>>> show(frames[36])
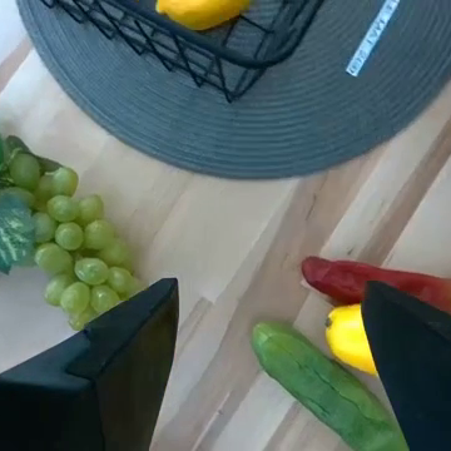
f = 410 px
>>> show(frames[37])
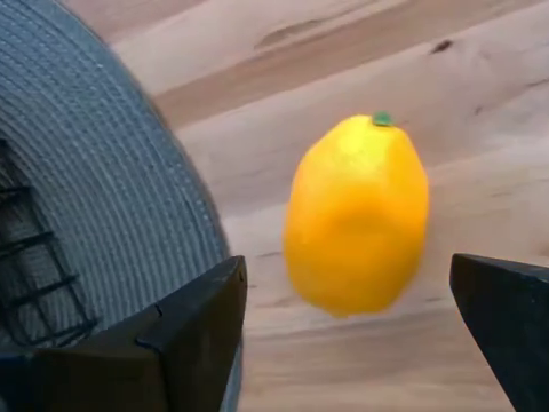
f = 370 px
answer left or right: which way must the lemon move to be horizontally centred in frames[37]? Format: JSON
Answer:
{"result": "left"}
